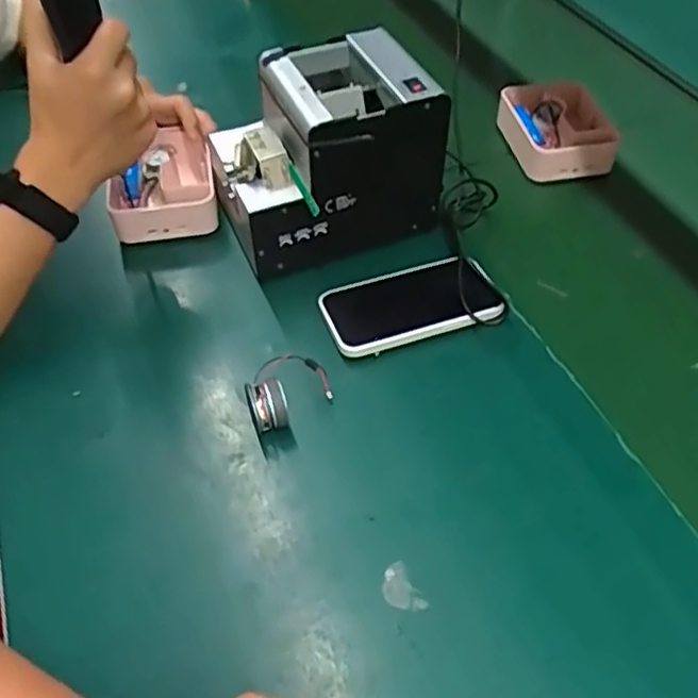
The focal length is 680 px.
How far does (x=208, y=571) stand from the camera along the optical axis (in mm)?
446

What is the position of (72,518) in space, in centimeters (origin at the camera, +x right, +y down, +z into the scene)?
(-18.9, 11.6, 46.6)

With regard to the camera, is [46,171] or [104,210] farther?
[104,210]

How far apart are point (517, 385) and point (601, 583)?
161 mm

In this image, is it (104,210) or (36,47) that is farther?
(104,210)

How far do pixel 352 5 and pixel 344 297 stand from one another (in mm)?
753

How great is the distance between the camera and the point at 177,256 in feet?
2.134

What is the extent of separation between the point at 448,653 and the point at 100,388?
33.3cm

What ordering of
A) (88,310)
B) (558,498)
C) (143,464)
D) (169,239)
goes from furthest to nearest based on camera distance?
1. (169,239)
2. (88,310)
3. (143,464)
4. (558,498)

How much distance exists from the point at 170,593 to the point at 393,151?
14.88 inches

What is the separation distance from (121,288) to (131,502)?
0.215 m

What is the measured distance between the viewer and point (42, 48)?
1.677 feet

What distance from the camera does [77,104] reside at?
0.501 meters

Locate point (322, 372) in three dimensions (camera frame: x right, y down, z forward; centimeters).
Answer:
(-2.0, 1.9, 52.7)

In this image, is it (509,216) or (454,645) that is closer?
(454,645)

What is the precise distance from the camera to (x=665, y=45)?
129.2 centimetres

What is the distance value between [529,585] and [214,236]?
0.422 metres

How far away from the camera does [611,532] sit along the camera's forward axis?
17.44 inches

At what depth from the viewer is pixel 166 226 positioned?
0.636 m

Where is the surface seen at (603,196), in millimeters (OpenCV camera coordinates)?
(281, -168, 748)

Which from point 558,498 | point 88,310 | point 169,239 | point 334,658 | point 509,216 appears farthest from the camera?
point 509,216

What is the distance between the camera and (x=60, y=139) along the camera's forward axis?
0.513 metres

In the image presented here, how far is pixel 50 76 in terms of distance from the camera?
50.3cm
